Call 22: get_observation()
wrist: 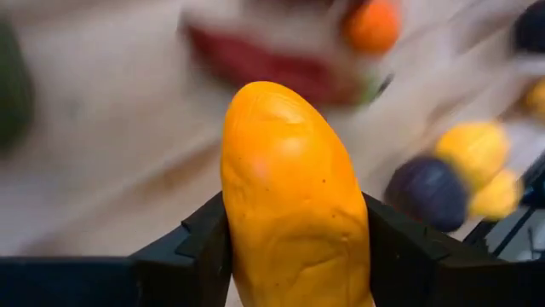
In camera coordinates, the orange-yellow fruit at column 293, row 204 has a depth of 0.076m.
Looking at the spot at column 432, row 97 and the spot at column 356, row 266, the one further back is the spot at column 432, row 97.
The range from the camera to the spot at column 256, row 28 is 0.182m.
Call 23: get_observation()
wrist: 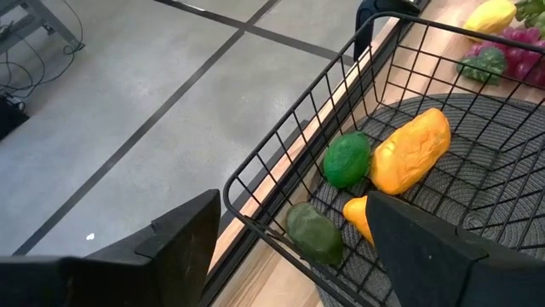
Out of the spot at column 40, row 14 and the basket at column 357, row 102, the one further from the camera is the spot at column 40, row 14.
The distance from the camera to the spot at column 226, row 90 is 1.733m.
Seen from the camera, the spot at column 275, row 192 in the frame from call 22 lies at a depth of 0.077m.
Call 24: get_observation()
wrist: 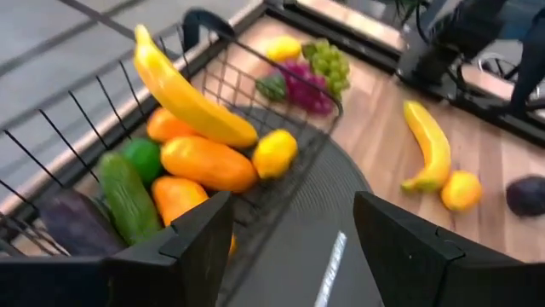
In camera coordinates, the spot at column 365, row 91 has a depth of 0.515m.
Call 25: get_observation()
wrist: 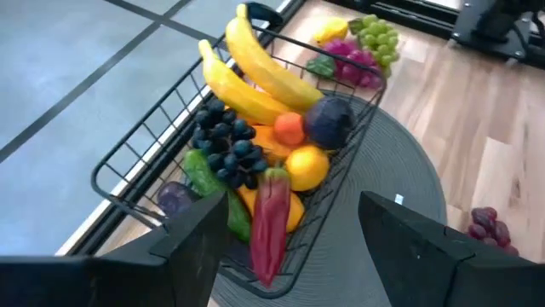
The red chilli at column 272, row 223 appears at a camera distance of 0.294m.
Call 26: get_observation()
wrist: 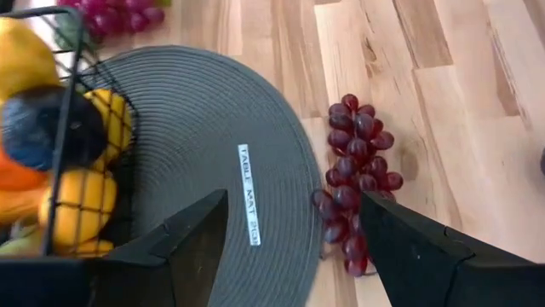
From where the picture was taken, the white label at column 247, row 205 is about 0.258m away.
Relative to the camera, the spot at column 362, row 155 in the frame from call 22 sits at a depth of 0.229m.
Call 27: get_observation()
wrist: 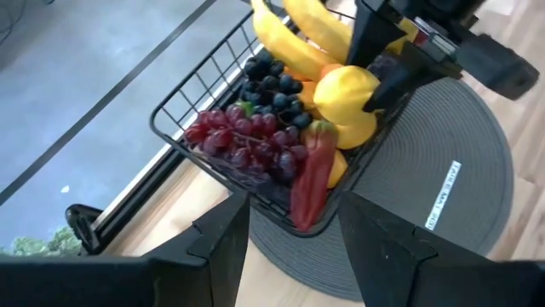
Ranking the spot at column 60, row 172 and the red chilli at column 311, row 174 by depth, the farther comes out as the spot at column 60, row 172.
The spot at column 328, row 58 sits 0.346m from the camera.
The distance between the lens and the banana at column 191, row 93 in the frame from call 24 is 0.284m.
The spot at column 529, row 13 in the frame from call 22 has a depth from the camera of 0.296m.
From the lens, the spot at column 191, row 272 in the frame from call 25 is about 0.070m away.
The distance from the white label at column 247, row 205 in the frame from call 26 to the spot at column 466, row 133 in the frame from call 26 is 0.214m.
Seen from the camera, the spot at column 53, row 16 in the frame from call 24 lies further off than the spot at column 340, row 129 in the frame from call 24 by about 1.201m.
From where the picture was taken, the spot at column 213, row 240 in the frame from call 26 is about 0.087m away.
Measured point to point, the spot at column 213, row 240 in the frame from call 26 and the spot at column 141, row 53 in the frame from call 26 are 0.311m apart.
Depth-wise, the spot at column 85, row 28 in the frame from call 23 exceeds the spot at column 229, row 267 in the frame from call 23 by 2.204m.
